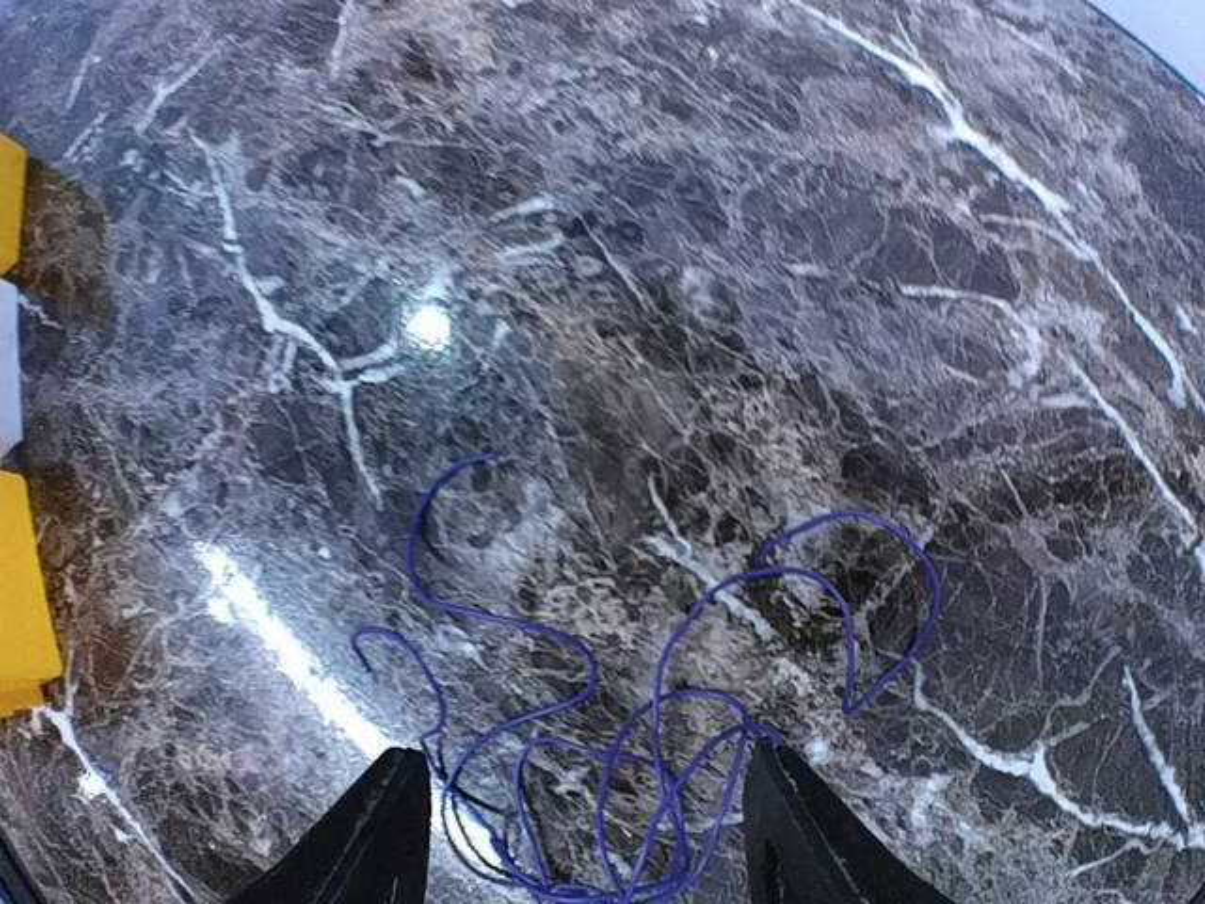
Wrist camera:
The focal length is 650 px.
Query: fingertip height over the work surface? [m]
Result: ~0.094m
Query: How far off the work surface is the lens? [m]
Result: ~0.194m
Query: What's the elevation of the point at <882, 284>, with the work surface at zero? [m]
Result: ~0.000m
